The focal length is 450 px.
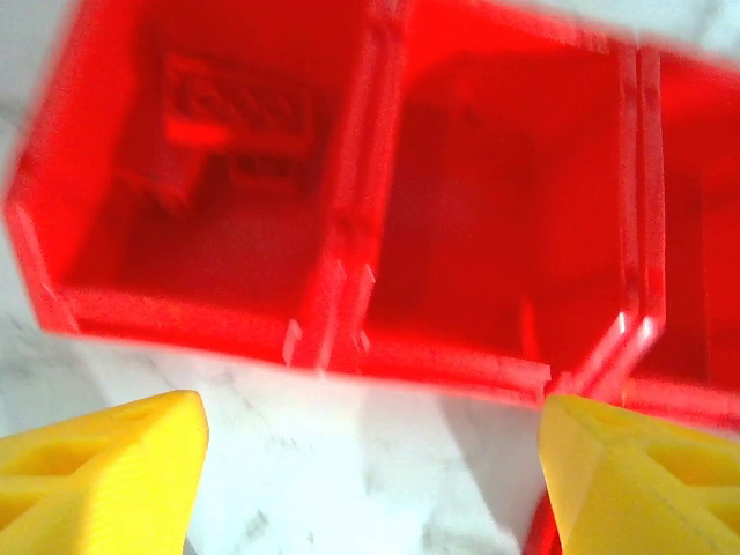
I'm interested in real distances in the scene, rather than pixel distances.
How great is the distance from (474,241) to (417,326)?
6.1 cm

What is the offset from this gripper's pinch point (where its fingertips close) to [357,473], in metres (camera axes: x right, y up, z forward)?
(-0.006, -0.069, 0.131)

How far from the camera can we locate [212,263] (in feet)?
0.759

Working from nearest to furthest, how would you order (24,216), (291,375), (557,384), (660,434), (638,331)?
(660,434), (24,216), (638,331), (557,384), (291,375)

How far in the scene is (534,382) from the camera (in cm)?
21.0

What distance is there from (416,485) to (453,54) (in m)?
0.221

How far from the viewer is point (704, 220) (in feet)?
0.920

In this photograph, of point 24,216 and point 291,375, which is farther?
point 291,375

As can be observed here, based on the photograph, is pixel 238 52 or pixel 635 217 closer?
pixel 635 217

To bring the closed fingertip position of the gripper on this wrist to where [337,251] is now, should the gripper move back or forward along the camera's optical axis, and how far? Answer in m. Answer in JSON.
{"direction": "forward", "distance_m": 0.071}

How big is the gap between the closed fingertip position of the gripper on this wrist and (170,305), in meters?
0.121

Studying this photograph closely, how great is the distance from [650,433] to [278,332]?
5.68 inches

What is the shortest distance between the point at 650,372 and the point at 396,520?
16.6 centimetres

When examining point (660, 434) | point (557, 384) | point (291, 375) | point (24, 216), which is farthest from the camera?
point (291, 375)

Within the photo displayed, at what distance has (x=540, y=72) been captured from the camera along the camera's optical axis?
0.769 feet

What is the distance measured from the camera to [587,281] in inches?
8.23

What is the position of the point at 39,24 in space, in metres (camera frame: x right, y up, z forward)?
(-0.182, 0.139, 0.249)

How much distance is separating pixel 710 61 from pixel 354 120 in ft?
0.591

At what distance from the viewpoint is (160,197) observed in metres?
0.210

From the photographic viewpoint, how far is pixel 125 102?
193 millimetres

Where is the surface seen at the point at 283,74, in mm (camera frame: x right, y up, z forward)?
(-46, 108, 242)

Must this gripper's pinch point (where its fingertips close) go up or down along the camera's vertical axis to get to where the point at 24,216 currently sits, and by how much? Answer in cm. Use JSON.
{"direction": "up", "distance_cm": 5.0}

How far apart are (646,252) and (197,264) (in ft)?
0.680

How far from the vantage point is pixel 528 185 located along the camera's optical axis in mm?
274

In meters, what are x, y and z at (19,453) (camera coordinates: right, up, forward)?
(-0.052, -0.027, 0.067)

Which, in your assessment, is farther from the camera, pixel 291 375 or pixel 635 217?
pixel 291 375

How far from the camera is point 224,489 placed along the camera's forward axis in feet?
0.703
